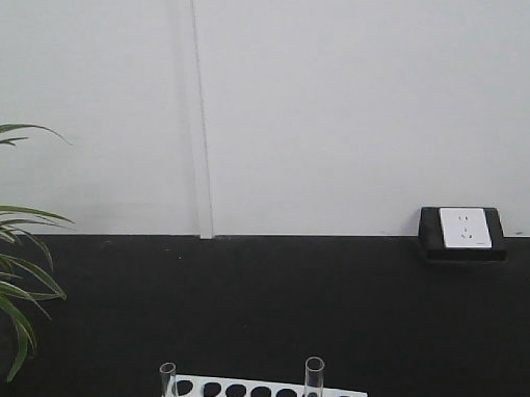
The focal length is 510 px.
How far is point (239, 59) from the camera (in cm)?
90.8
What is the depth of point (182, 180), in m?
1.007
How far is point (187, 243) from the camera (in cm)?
103.7
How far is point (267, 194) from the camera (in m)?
1.021
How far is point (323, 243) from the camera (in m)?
1.033
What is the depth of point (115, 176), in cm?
101.1
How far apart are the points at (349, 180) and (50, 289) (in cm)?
57.4
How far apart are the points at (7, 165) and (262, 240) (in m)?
0.520
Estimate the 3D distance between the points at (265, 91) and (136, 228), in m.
0.394
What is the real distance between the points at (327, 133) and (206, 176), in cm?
24.9
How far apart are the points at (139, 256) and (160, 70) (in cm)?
35.8
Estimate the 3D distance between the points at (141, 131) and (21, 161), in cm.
25.4
